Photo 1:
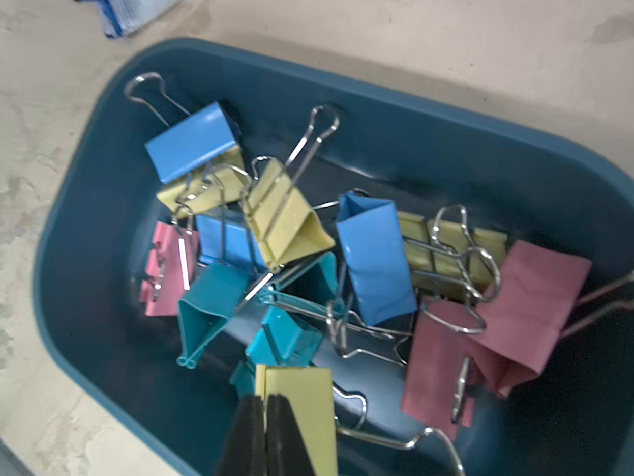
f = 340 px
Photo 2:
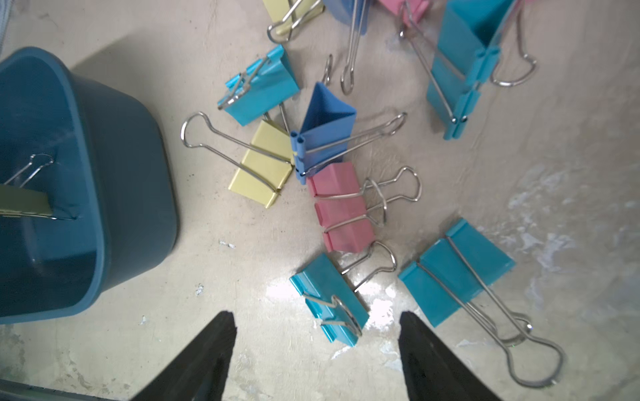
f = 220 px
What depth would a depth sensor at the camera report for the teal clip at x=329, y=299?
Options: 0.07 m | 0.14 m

0.14 m

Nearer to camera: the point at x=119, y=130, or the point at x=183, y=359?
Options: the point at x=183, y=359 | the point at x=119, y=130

the point at x=183, y=359

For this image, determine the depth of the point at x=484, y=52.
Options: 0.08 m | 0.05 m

0.08 m

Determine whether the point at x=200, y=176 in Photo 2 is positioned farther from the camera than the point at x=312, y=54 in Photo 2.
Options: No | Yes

Yes

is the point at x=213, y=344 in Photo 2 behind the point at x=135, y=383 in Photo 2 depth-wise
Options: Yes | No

No

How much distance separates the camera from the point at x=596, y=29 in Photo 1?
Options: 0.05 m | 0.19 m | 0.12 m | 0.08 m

0.19 m

